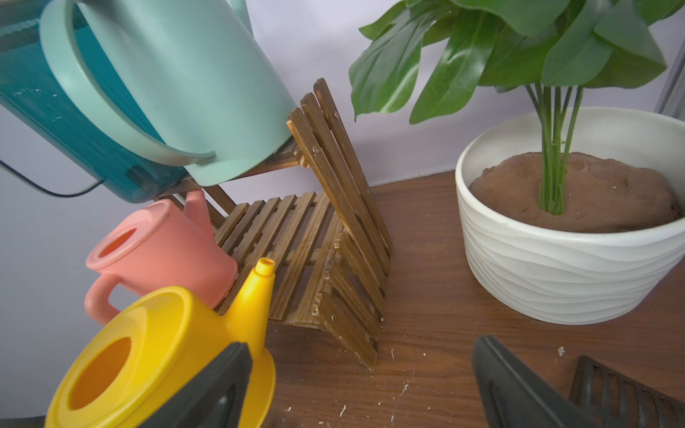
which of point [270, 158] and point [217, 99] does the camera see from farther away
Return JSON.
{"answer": "point [270, 158]"}
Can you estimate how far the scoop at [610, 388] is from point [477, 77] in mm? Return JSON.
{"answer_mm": 306}
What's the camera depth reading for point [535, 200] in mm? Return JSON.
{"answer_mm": 283}
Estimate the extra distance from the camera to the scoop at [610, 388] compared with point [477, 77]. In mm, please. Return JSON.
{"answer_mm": 91}
